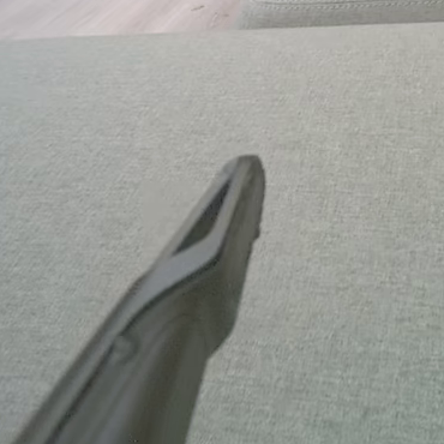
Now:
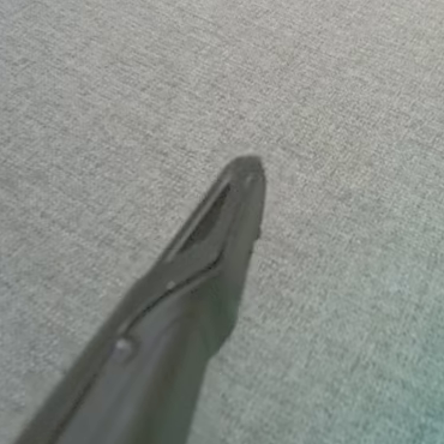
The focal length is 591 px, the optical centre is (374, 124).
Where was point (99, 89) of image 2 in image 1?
[94, 143]
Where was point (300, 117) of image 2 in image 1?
[199, 120]
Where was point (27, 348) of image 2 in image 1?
[98, 228]
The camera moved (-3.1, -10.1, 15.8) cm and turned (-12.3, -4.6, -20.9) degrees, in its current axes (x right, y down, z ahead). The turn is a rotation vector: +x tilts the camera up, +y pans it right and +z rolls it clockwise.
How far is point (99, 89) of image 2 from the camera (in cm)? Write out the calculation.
Match in image 1: (94, 143)
Lens distortion: small
Corrected for the turn = (94, 143) rotated by (12.3, 4.6, 20.9) degrees = (175, -75)
Shift in y = -75 − 89 = -164 px
Pixels from centre = -75 − 124 = -199 px
Depth = (focal length × move down − pixels from centre × move ahead) / shift = (591 × (-10.1) − (-199) × 15.8) / (-164) = (-5969.1 − (-3144.2)) / (-164) = -2824.9 / (-164) = 17.2 cm
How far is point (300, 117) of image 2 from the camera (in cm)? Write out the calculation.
Match in image 1: (199, 120)
Lens distortion: small
Corrected for the turn = (199, 120) rotated by (12.3, 4.6, 20.9) degrees = (280, -60)
Shift in y = -60 − 117 = -177 px
Pixels from centre = -60 − 124 = -184 px
Depth = (focal length × move down − pixels from centre × move ahead) / shift = (591 × (-10.1) − (-184) × 15.8) / (-177) = (-5969.1 − (-2907.2)) / (-177) = -3061.9 / (-177) = 17.3 cm
